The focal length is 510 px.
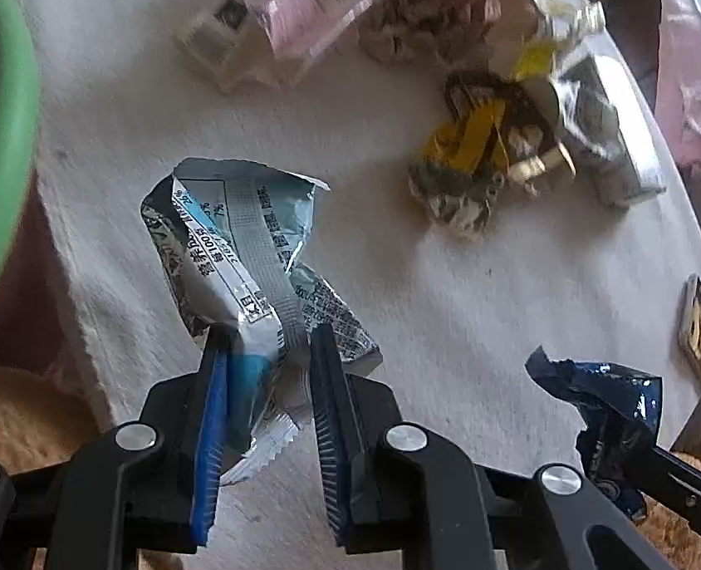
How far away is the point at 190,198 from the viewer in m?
0.116

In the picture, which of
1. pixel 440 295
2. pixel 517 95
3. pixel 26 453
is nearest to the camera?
pixel 26 453

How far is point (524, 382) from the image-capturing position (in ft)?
0.883

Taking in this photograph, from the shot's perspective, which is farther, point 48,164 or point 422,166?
point 422,166

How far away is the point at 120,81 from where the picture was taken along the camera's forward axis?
19.1 cm

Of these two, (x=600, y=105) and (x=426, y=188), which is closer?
(x=426, y=188)

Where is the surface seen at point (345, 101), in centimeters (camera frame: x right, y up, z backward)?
(-0.1, 9.2, -24.8)

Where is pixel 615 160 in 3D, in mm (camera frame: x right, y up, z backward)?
(191, 80, -321)

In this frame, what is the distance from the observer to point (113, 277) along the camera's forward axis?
0.570ft

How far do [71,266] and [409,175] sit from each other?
16.1cm

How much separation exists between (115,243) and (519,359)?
0.212 meters

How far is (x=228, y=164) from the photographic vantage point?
13.3 cm

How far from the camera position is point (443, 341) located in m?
0.246

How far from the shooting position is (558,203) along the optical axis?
1.044ft

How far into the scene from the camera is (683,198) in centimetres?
43.8

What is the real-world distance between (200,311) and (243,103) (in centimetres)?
14.3

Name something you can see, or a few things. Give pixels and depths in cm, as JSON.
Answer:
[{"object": "crumpled silver-blue wrapper", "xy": [245, 254], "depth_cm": 12.0}]

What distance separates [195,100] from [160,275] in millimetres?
81
